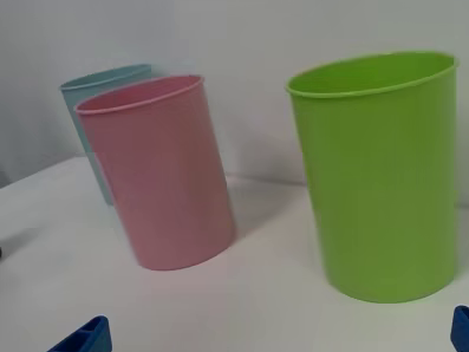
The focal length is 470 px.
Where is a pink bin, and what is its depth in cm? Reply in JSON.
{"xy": [163, 173], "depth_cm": 53.7}
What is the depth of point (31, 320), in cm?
55.8
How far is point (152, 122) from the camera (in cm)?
50.6
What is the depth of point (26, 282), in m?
0.639
